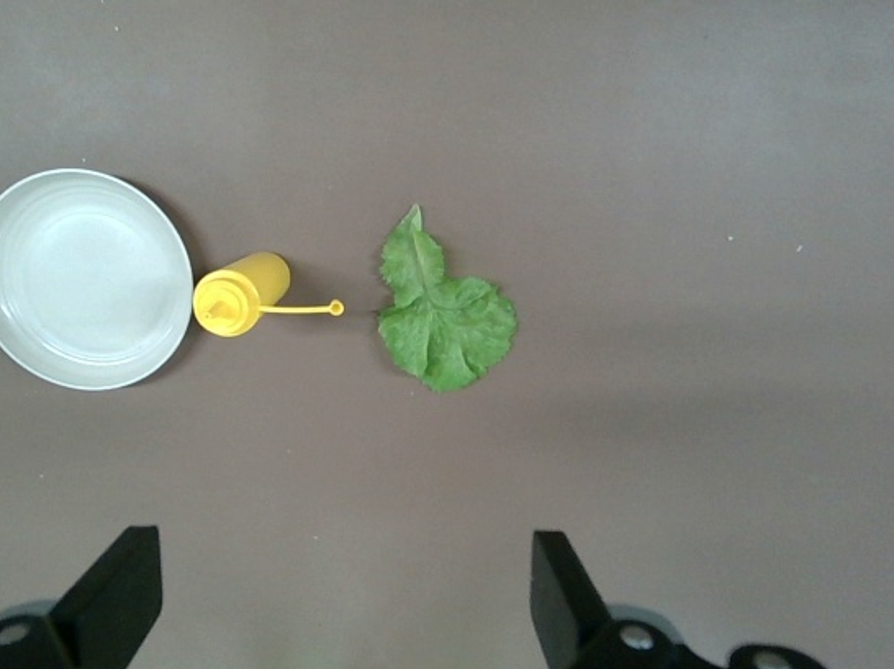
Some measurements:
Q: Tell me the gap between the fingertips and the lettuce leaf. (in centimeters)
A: 42.1
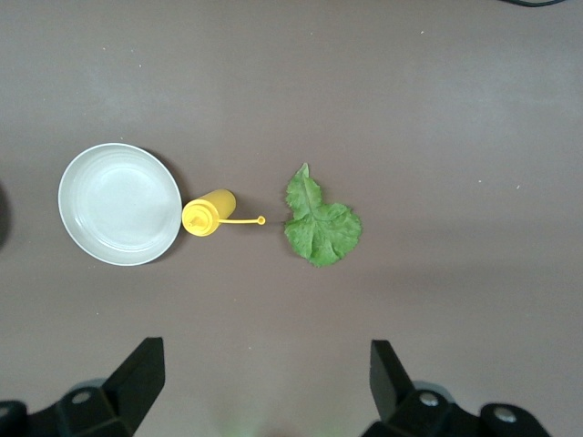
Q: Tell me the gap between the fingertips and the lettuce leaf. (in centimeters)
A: 42.2
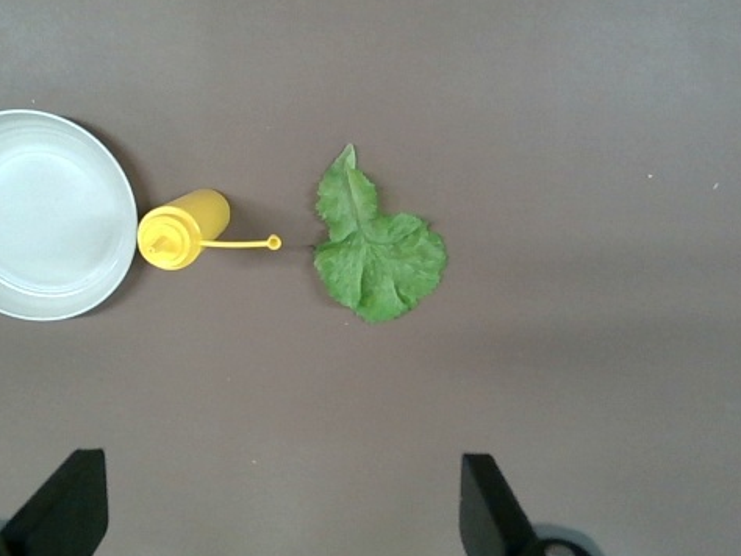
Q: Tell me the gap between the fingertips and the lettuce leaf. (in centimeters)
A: 42.1
